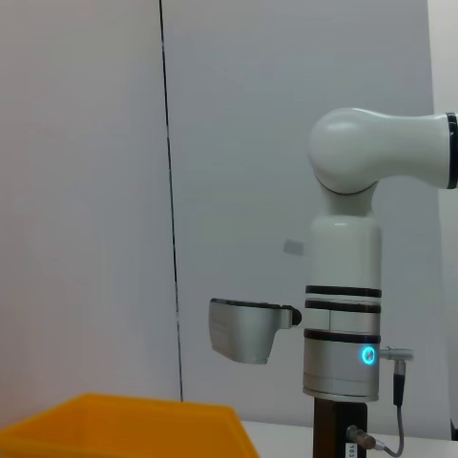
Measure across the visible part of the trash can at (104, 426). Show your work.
Real size ~ 22.2 cm
Endpoints: (9, 426), (242, 426)
Size in pixels = 242 - 9 = 233 px
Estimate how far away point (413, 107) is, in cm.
81.1
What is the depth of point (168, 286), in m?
0.930
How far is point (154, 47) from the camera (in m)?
0.922
